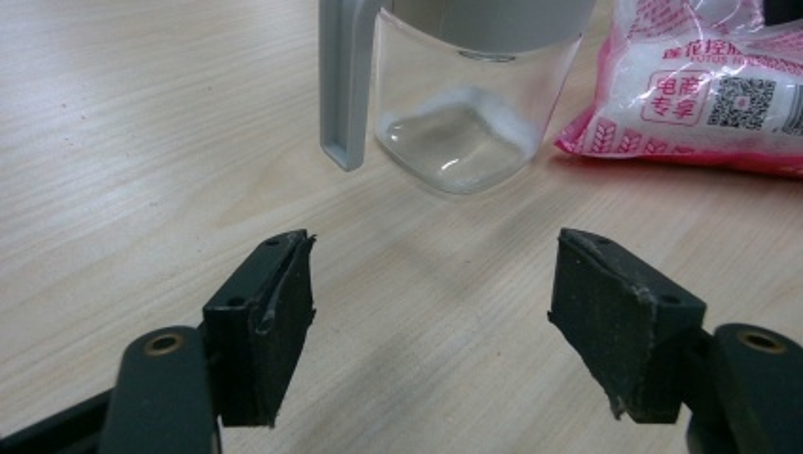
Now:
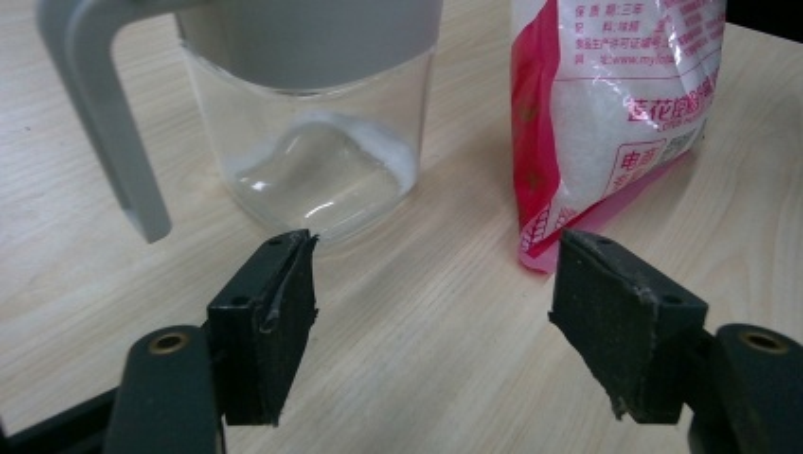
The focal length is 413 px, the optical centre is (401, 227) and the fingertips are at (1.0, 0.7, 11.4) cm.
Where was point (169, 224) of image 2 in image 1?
[362, 157]
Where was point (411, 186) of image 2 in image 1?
[534, 153]
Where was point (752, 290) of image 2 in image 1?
out of view
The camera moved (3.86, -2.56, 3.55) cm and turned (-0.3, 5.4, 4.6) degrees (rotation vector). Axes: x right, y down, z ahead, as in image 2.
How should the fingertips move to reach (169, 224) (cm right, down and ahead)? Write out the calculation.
Match in image 1: (362, 157)
Lens distortion: small
With the camera's turn undone = (362, 157) rotated by (0.3, -5.4, -4.6) degrees = (317, 159)
Shift in x = 317 - 169 = 148 px
Pixels from centre = 317 - 401 = -84 px
Depth = (focal length · move right - pixels from centre · move ahead) / shift = (413 · 3.86 - (-84) · 3.55) / 148 = (1594.18 - (-298.2)) / 148 = 1892.38 / 148 = 12.8 cm
Right of the camera = (x - centre x) · depth / focal length = (169 - 401) · 12.8 / 413 = -7.2 cm
Down from the camera = (y - centre y) · depth / focal length = (224 - 227) · 12.8 / 413 = -0.1 cm
Offset = (right, down, depth) - fingertips = (-7.2, -0.1, 12.8) - (1.0, 0.7, 11.4) = (-8.2, -0.8, 1.4) cm
Between the fingers? no
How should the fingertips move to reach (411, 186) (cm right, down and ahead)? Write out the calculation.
Match in image 1: (534, 153)
Lens distortion: small
With the camera's turn undone = (534, 153) rotated by (0.3, -5.4, -4.6) degrees = (486, 144)
Shift in x = 486 - 411 = 75 px
Pixels from centre = 486 - 401 = 85 px
Depth = (focal length · move right - pixels from centre · move ahead) / shift = (413 · 3.86 - 85 · 3.55) / 75 = (1594.18 - 301.75) / 75 = 1292.43 / 75 = 17.2 cm
Right of the camera = (x - centre x) · depth / focal length = (411 - 401) · 17.2 / 413 = 0.4 cm
Down from the camera = (y - centre y) · depth / focal length = (186 - 227) · 17.2 / 413 = -1.7 cm
Offset = (right, down, depth) - fingertips = (0.4, -1.7, 17.2) - (1.0, 0.7, 11.4) = (-0.6, -2.4, 5.8) cm
Between the fingers? no
